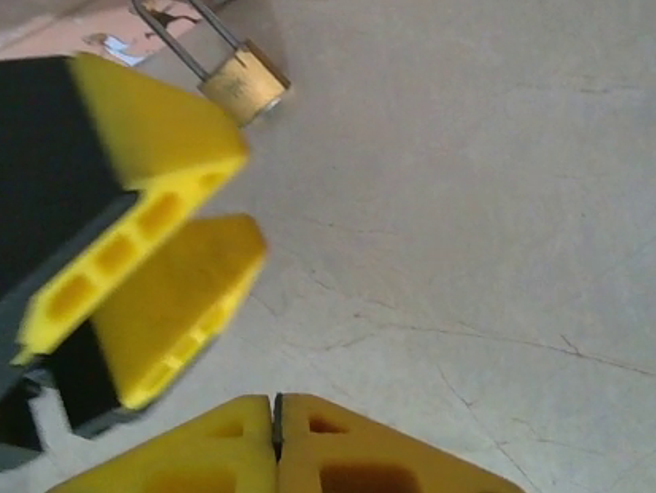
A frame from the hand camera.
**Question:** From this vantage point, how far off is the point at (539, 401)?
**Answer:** About 20.5 centimeters.

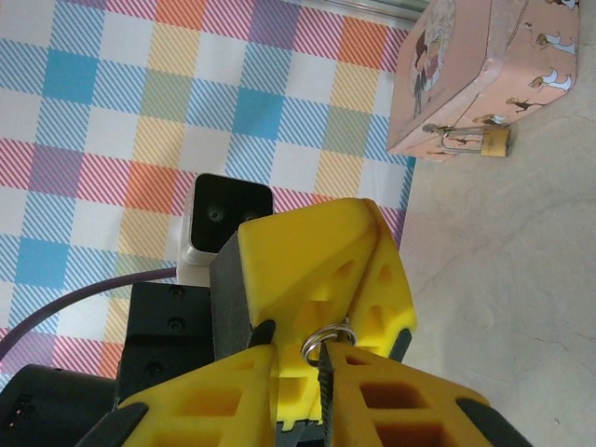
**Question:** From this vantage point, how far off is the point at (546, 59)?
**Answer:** About 32.0 centimeters.

